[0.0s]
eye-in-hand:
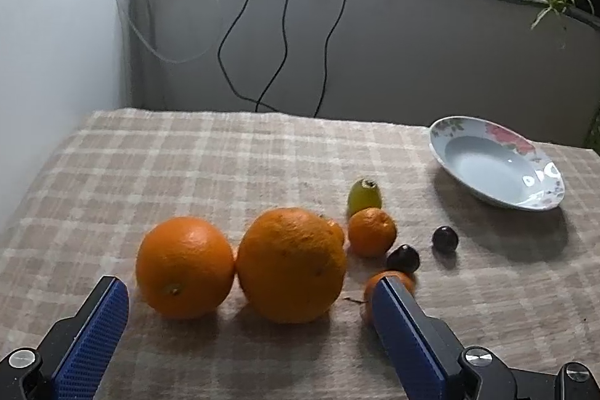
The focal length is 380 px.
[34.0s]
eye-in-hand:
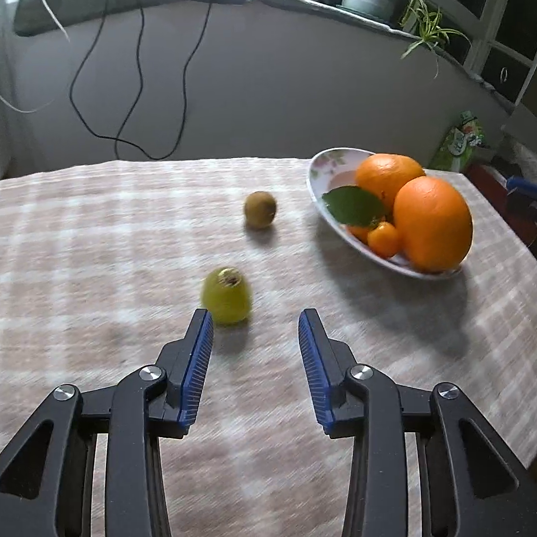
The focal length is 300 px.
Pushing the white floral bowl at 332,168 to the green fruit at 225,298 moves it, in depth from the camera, closer
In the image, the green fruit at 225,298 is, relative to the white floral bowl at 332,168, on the left.
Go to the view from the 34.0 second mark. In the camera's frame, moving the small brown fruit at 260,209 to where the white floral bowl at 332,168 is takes 74 mm right, 49 mm up and 57 mm forward.
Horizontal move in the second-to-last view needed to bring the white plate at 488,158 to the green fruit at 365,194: left.
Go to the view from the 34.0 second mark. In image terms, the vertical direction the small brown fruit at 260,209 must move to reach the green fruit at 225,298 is down.
